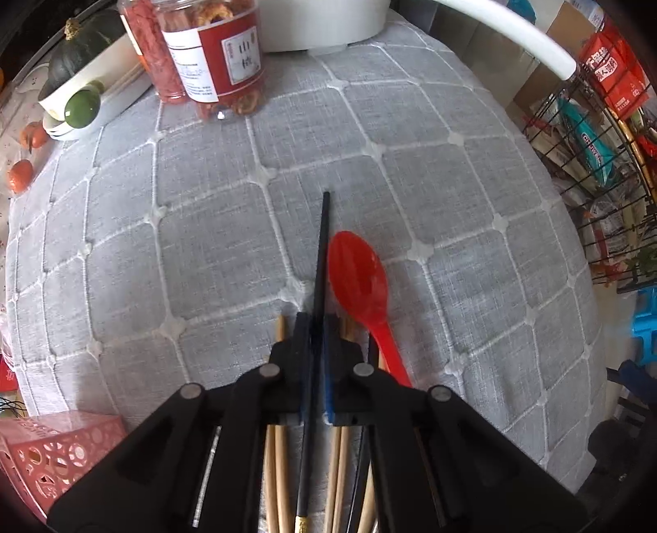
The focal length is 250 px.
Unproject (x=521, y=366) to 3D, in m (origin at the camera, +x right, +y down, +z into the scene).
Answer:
(0.137, 0.073, 0.116)

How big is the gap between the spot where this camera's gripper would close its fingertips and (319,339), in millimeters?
12

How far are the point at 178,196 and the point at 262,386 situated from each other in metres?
0.12

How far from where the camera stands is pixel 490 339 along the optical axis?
0.12 meters

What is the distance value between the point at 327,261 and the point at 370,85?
0.486 feet

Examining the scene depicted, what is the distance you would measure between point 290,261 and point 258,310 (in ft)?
0.10

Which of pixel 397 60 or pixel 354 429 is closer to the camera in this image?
pixel 354 429

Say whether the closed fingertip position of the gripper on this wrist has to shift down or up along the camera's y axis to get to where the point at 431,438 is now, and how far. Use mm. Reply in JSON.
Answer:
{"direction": "down", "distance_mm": 16}

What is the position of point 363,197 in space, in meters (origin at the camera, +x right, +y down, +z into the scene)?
(0.026, -0.035, 0.141)

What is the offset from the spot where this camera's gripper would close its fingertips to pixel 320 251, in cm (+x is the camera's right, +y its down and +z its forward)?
(0.2, -3.8, 0.1)

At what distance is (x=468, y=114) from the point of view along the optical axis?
0.16m

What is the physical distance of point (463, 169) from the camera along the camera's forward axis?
0.15 metres

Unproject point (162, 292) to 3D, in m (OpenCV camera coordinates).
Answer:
(-0.088, 0.019, 0.123)

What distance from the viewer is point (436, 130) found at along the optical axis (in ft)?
0.51

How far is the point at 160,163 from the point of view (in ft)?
0.47

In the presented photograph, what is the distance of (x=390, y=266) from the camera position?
132 mm

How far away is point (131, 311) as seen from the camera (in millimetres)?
118

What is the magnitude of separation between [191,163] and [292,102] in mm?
84

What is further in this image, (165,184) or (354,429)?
(165,184)

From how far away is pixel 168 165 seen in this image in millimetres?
142

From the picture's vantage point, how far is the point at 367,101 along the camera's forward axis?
15.9 cm

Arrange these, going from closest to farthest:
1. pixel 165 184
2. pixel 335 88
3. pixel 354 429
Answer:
1. pixel 354 429
2. pixel 165 184
3. pixel 335 88

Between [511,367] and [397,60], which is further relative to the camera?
[397,60]

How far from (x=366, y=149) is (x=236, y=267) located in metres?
0.11

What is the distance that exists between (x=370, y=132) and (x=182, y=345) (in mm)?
174

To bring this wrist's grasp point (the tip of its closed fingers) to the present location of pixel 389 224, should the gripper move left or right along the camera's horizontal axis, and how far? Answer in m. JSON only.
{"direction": "right", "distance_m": 0.040}

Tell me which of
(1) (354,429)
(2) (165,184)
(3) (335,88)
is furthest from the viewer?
(3) (335,88)
